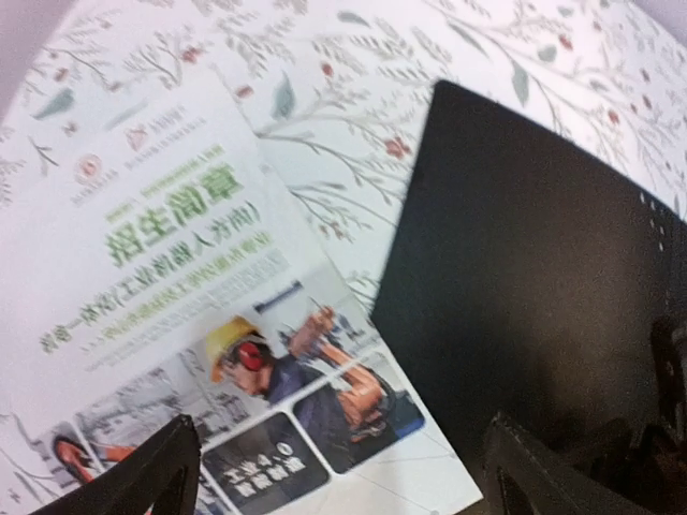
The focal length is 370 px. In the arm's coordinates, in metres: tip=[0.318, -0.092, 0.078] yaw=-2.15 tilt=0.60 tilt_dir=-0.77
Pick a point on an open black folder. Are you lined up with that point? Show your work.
Open black folder: pixel (537, 268)
Where the gripper would land if it went straight down: (320, 384)
Error right in the picture ≈ 0.126 m
Error up in the picture ≈ 0.059 m
Picture right, in the arm's axes = (cos(yaw), sin(yaw)) = (cos(-2.15), sin(-2.15)) = (-0.547, -0.837)
Picture up, in the arm's axes = (-sin(yaw), cos(yaw)) = (0.837, -0.547)
Move = error right × picture right + error up × picture up = 0.126 × (-0.547, -0.837) + 0.059 × (0.837, -0.547) = (-0.020, -0.138) m
Goal = tip + move = (0.318, -0.092) + (-0.020, -0.138) = (0.298, -0.230) m
Distance to move = √((-0.020)² + (-0.138)²) = 0.139 m
Lined up (within 0.02 m)? 0.139 ≥ 0.02, so no
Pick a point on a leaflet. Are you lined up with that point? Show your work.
Leaflet: pixel (209, 311)
Where the gripper would land if it went straight down: (320, 384)
Error right in the picture ≈ -0.055 m
Error up in the picture ≈ 0.035 m
Picture right, in the arm's axes = (cos(yaw), sin(yaw)) = (cos(-2.15), sin(-2.15)) = (-0.547, -0.837)
Picture up, in the arm's axes = (-sin(yaw), cos(yaw)) = (0.837, -0.547)
Move = error right × picture right + error up × picture up = -0.055 × (-0.547, -0.837) + 0.035 × (0.837, -0.547) = (0.059, 0.027) m
Goal = tip + move = (0.318, -0.092) + (0.059, 0.027) = (0.377, -0.065) m
Distance to move = √(0.059² + 0.027²) = 0.065 m
Lined up (within 0.02 m)? 0.065 ≥ 0.02, so no
